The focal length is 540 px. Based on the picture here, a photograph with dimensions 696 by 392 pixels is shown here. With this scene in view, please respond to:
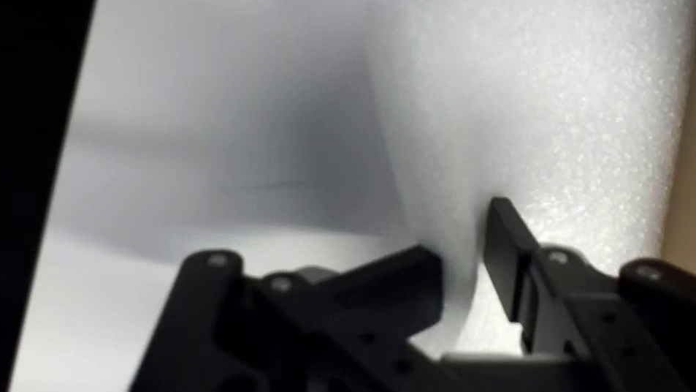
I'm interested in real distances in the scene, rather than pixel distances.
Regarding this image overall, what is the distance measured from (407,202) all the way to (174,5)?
86 millimetres

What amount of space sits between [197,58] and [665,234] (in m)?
0.167

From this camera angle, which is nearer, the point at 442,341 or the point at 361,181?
the point at 442,341

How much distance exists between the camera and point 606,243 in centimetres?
18.7

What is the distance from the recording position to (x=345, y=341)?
0.315 feet

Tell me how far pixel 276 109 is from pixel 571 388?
99mm

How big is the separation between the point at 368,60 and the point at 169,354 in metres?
0.091

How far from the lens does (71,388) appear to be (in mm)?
167

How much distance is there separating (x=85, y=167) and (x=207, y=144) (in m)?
0.032

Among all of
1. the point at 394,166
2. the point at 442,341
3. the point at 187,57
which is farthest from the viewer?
the point at 394,166

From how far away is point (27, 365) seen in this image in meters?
0.160

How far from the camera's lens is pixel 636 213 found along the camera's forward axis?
18.5 centimetres

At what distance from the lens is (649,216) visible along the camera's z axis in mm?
186

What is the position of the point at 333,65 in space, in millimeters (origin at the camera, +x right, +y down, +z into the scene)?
(-4, -36, 145)

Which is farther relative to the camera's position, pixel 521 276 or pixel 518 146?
pixel 518 146

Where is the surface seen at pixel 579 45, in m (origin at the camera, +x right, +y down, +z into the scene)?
(0.069, -0.045, 0.158)

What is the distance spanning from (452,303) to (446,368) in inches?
3.70

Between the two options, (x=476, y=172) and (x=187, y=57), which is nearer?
(x=187, y=57)

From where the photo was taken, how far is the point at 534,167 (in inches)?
6.69

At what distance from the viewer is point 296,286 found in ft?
0.380

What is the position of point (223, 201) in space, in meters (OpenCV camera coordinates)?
(-0.036, 0.002, 0.155)

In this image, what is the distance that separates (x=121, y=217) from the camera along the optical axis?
150 mm

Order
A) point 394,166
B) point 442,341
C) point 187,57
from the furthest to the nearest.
point 394,166
point 187,57
point 442,341
